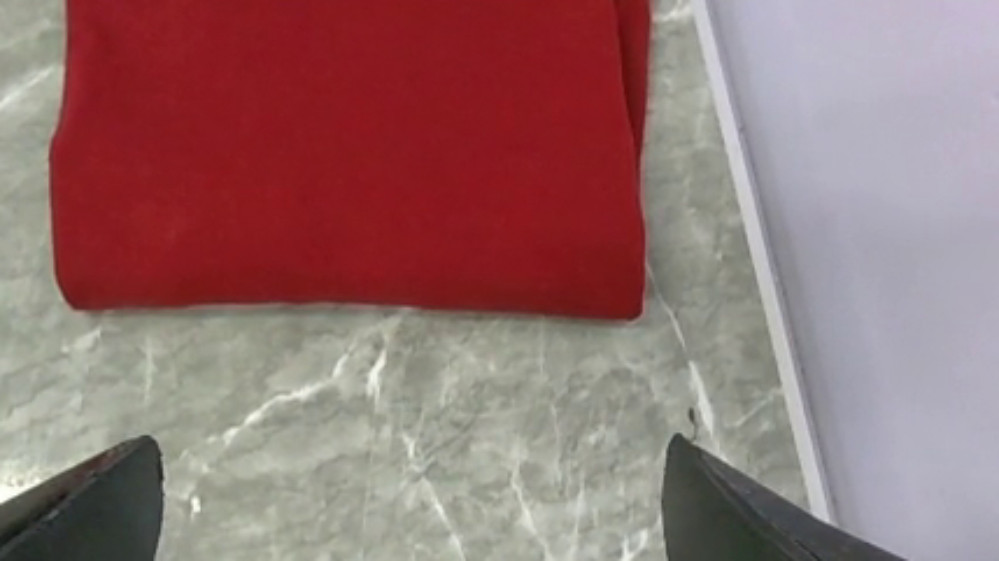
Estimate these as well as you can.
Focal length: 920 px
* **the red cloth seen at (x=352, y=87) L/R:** Left.
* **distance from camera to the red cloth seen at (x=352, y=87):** 15.4 inches.
